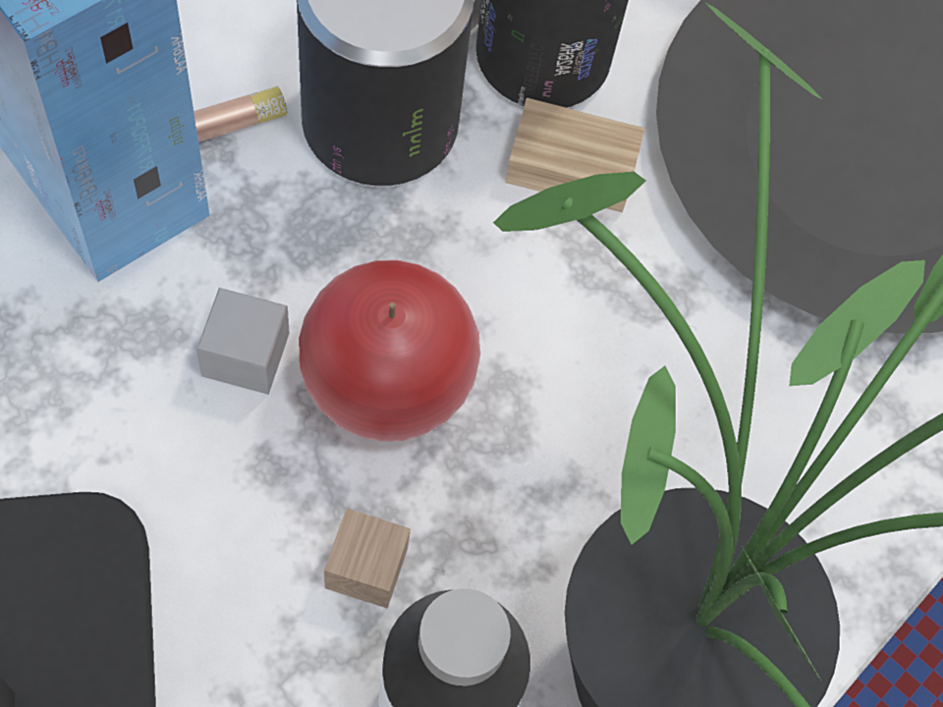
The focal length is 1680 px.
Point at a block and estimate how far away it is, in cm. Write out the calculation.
Location: (570, 147)
Edge pixels: (515, 140), (634, 170)
Size in pixels = √((634 - 515)² + (170 - 140)²) = 123 px
Actual size ≈ 5.6 cm
Distance from the camera = focal length × actual size / size in pixels = 1680 × 5.6 / 123 = 76.5 cm
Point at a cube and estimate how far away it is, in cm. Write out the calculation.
Location: (366, 558)
Edge pixels: (353, 597), (379, 518)
Size in pixels = √((379 - 353)² + (597 - 518)²) = 83 px
Actual size ≈ 3.6 cm
Distance from the camera = focal length × actual size / size in pixels = 1680 × 3.6 / 83 = 72.9 cm
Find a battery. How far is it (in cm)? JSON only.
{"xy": [240, 113], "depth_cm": 77.5}
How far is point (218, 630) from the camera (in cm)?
69.3
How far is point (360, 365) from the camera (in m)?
0.674
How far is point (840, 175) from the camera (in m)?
0.796
